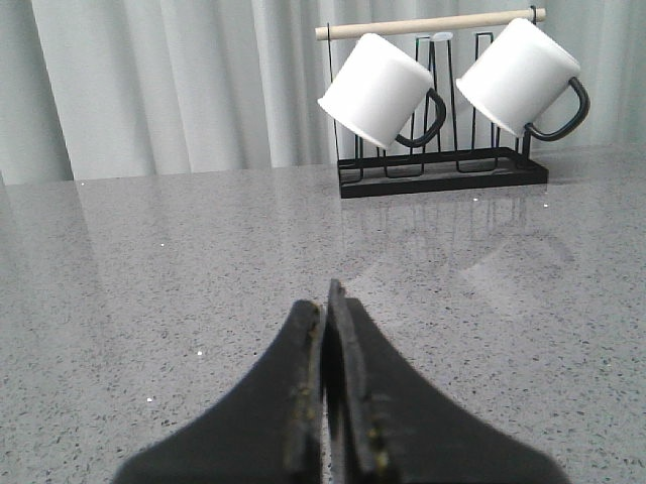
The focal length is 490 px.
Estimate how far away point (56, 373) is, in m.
0.284
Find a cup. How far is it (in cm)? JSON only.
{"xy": [523, 71], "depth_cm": 47.8}
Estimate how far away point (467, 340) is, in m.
0.283
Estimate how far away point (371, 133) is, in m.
0.499
